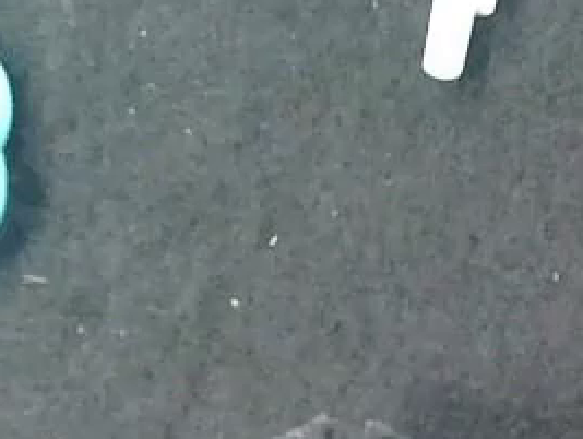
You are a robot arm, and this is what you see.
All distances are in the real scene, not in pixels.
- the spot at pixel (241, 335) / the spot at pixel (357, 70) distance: 0.04 m
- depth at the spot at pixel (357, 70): 0.15 m
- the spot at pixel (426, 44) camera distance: 0.15 m
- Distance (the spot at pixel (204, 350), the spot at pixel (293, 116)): 0.04 m
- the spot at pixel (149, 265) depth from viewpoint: 0.15 m
